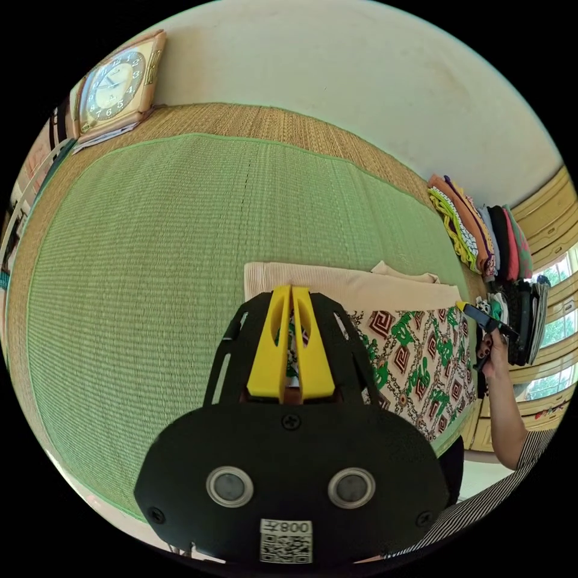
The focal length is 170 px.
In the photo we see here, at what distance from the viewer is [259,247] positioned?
0.674 feet

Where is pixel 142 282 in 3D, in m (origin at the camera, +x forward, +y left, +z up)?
(0.152, 0.174, 0.014)

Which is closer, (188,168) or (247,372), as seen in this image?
(247,372)

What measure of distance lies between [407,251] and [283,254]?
0.884ft

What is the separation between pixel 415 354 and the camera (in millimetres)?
232

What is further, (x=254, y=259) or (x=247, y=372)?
(x=254, y=259)

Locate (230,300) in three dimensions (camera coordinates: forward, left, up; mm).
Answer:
(180, 66, -7)

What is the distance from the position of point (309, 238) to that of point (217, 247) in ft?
0.404

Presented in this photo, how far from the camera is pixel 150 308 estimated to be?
5.92 inches

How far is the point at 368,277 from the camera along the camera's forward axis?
234mm

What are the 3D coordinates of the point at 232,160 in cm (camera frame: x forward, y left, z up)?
(23.1, 10.2, 23.4)

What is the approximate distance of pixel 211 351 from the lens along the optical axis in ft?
0.527

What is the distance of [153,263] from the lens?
0.530 feet

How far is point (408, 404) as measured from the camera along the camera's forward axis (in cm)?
20.3

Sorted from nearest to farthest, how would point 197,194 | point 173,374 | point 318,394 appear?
point 318,394
point 173,374
point 197,194

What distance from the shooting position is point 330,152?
0.320m

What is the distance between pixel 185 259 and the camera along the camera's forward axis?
17.5 centimetres

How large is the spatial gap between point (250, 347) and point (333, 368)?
4.0cm

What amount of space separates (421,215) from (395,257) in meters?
0.283

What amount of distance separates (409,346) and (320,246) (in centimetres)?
21.9

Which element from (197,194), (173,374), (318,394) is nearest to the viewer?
(318,394)

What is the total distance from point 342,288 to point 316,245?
69 millimetres

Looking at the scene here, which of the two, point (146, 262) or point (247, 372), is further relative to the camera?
point (146, 262)
